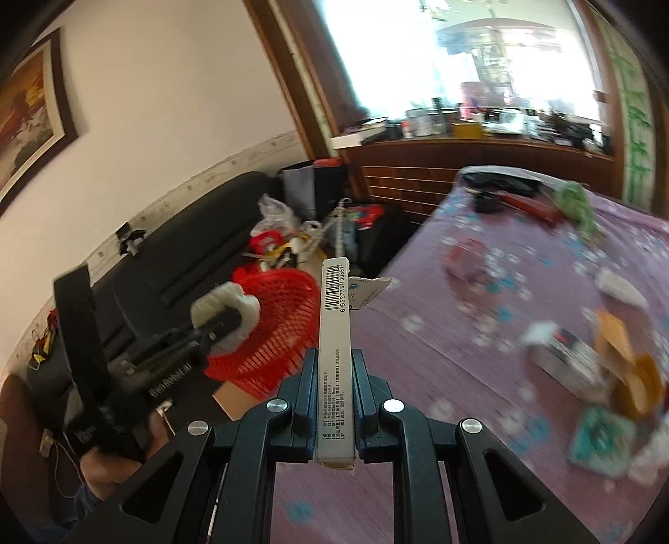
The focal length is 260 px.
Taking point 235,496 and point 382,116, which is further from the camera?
point 382,116

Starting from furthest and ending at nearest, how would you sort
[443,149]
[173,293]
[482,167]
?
[173,293], [443,149], [482,167]

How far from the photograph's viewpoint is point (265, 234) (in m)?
1.073

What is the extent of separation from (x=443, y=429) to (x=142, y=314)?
46.42 inches

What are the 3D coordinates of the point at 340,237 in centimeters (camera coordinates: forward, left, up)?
(101.0, -4.4, 20.4)

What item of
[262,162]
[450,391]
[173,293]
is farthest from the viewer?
[262,162]

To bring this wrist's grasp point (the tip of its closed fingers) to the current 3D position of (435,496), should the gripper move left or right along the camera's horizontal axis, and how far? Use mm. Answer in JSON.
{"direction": "right", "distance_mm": 23}

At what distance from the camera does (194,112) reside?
3.299 feet

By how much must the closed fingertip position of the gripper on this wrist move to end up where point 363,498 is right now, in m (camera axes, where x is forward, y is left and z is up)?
(0.033, -0.028, -0.140)

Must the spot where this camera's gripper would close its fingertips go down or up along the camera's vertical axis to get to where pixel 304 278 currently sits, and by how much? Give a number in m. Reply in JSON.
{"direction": "up", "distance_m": 0.052}

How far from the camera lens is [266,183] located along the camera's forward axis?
4.004 ft

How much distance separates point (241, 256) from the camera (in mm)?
1148

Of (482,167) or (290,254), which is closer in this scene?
(482,167)

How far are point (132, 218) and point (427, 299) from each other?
4.495 ft

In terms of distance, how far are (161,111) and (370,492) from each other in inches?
63.35

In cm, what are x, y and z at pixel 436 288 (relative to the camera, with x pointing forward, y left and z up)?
(32.6, -14.5, 0.0)

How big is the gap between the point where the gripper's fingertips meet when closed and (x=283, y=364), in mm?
174

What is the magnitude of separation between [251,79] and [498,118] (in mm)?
1306

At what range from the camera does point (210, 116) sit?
107.5 cm

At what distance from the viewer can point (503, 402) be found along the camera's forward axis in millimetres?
183

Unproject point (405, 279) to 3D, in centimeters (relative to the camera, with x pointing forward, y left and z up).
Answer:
(36.0, -11.0, 1.4)

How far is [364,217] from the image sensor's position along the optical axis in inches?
41.83

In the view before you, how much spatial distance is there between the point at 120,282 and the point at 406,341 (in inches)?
45.99

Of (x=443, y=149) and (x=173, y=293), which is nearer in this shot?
(x=443, y=149)

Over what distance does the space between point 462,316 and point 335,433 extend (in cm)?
25.2

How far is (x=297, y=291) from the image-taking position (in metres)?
0.402

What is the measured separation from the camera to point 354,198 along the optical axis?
51.12 inches
